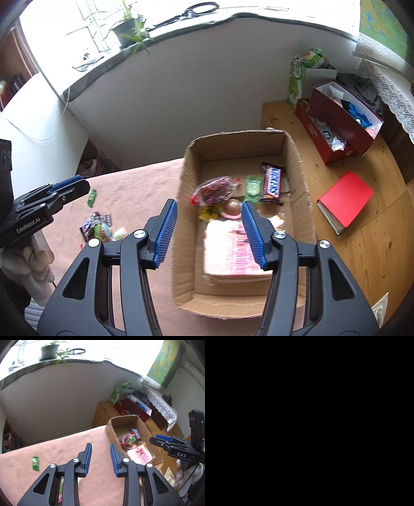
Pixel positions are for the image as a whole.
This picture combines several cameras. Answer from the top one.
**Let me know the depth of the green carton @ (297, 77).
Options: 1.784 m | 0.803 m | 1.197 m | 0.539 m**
0.539 m

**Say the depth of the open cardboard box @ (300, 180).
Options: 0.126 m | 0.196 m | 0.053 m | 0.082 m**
0.196 m

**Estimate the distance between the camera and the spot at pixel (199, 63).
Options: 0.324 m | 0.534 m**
0.534 m

